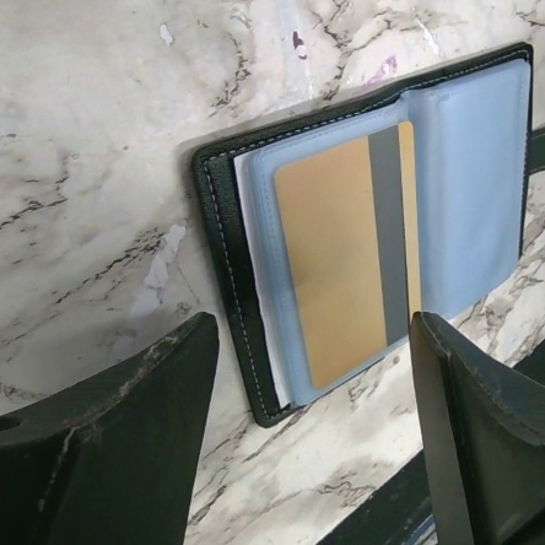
**Question:** What's the approach-axis offset to the thin credit card at column 346, row 189 from the fingertips? Reply in plain English.
**Answer:** I'd say 4.3 centimetres.

